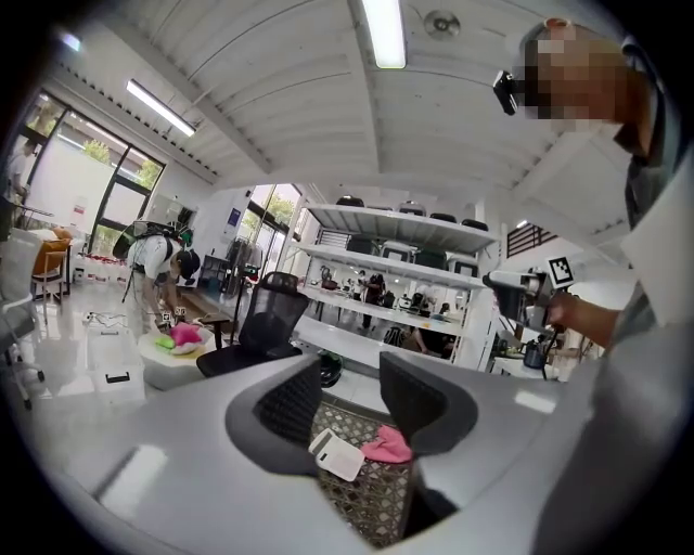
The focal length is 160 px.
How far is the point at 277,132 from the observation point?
1703mm

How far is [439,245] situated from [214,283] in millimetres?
4558

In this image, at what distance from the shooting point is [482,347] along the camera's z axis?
4.458 ft

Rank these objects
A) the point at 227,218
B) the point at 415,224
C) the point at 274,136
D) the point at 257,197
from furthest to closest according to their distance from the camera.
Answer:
1. the point at 257,197
2. the point at 227,218
3. the point at 274,136
4. the point at 415,224

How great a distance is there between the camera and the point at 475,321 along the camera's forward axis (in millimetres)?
1466

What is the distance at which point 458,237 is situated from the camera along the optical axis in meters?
1.38

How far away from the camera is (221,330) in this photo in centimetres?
195.9

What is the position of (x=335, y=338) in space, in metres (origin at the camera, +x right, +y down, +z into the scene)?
(-0.142, 0.628, 1.547)

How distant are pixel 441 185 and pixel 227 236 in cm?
496.9

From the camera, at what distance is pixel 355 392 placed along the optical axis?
1363 mm

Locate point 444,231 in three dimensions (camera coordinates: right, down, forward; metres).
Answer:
(0.864, -0.404, 1.358)

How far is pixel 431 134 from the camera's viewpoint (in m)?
1.35

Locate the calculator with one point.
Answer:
(339, 455)

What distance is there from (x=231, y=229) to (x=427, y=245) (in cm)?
478.1

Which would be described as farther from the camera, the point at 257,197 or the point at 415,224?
the point at 257,197

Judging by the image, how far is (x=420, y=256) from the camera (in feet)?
4.69

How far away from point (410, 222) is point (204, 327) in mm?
2730

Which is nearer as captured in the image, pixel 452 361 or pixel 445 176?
pixel 452 361
